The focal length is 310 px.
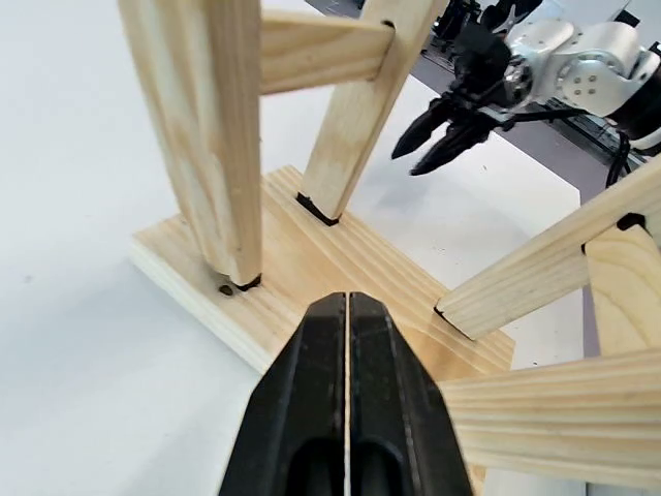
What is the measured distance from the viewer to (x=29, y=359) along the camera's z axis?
5.97 inches

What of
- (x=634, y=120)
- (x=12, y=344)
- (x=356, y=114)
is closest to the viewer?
(x=12, y=344)

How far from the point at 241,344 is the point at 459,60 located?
0.293m

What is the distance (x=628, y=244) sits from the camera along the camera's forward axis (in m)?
0.156

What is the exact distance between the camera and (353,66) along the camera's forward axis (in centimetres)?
17.0

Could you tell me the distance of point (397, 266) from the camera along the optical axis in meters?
0.280

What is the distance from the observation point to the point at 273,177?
0.925ft

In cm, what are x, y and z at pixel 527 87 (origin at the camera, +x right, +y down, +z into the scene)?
(17.7, -17.8, 30.0)

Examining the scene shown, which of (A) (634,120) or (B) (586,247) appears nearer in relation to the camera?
(B) (586,247)

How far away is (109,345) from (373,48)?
8.47 inches

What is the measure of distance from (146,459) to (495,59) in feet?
1.185

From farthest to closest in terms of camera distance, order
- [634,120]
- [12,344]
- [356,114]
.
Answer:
[634,120]
[356,114]
[12,344]

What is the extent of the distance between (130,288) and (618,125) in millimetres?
450

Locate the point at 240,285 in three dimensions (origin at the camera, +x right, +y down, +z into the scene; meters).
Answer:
(-0.064, 0.008, 0.196)

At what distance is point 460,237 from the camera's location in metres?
0.359

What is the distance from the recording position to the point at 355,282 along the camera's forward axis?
248 millimetres

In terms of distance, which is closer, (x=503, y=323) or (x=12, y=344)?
(x=12, y=344)

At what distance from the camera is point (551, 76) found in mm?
304

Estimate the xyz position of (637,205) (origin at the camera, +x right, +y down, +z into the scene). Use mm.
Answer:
(151, -35, 158)

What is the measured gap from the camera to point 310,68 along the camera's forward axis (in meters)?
0.148

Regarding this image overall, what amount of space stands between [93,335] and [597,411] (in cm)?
22.8

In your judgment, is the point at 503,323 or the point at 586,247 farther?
the point at 503,323

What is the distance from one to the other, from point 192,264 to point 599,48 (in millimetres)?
391
